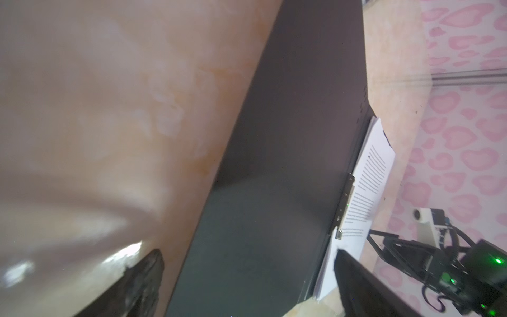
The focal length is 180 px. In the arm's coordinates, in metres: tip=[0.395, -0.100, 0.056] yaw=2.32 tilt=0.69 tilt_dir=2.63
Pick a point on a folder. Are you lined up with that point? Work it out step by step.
Folder: pixel (274, 164)
Spot straight below the gripper: (205, 219)
Gap right in the picture: about 0.049 m
Gap up in the picture: about 0.034 m
Picture right, in the arm's axes = (cos(yaw), sin(yaw)) = (cos(2.32), sin(2.32)) = (-0.681, 0.732)
Picture up, in the arm's axes = (-sin(yaw), cos(yaw)) = (-0.732, -0.681)
Move = gap right * picture right + gap up * picture up = 0.049 * (-0.681, 0.732) + 0.034 * (-0.732, -0.681) = (-0.058, 0.013) m
Goal = tip + move = (0.395, -0.100) + (-0.058, 0.013) = (0.337, -0.087) m
Distance to move = sqrt((-0.058)^2 + 0.013^2) = 0.059 m
Lined up (within 0.02 m)? 0.059 >= 0.02, so no
